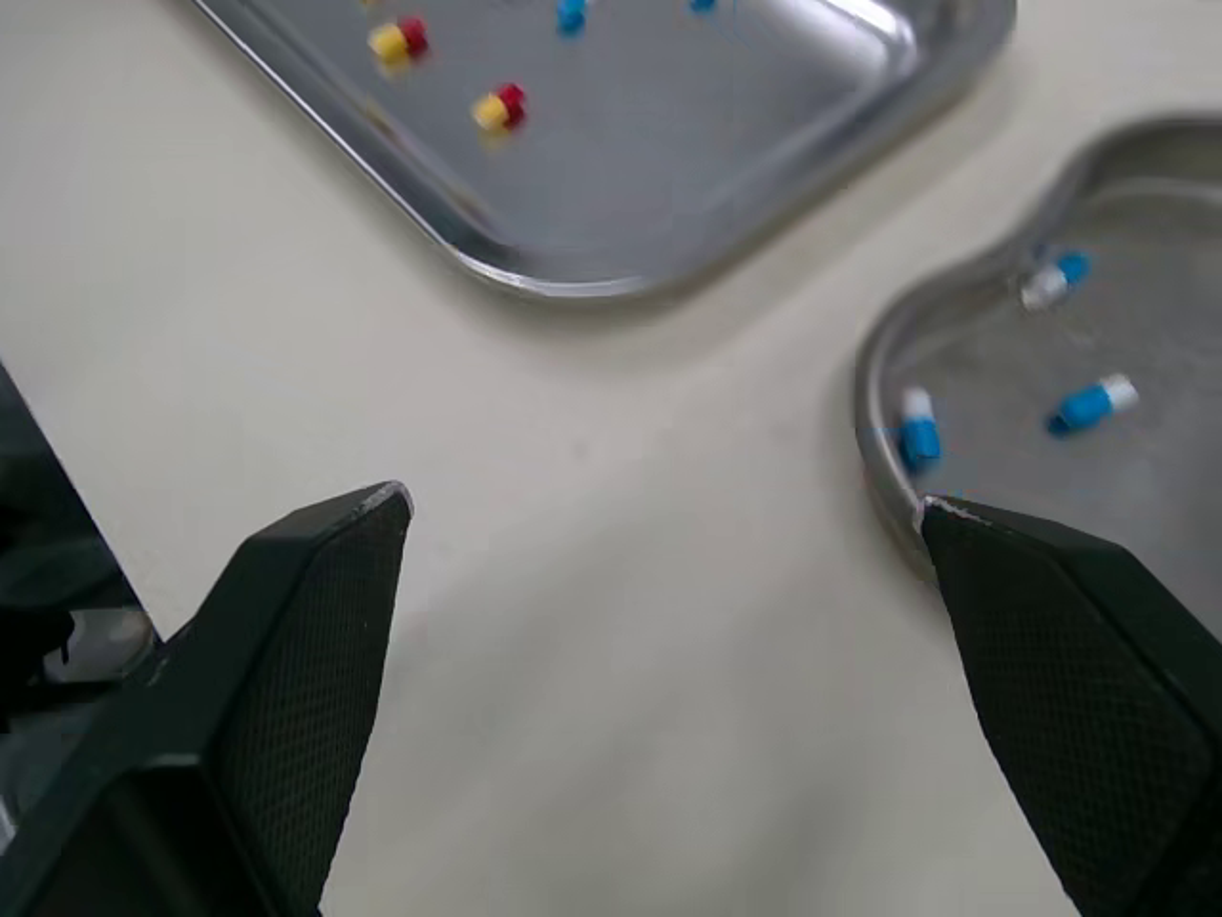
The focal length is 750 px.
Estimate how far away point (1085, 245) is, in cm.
20.9
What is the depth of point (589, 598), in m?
0.170
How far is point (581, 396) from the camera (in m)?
0.198
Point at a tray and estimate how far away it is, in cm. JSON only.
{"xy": [1135, 205], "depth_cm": 21.5}
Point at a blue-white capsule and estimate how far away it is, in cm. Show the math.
Location: (919, 428)
Opposite edges: (920, 388), (920, 469)
Apparent span = 469 − 388 = 81 px
True span ≈ 2.0 cm
Distance = focal length × true span / apparent span = 750 × 2.0 / 81 = 18.5 cm
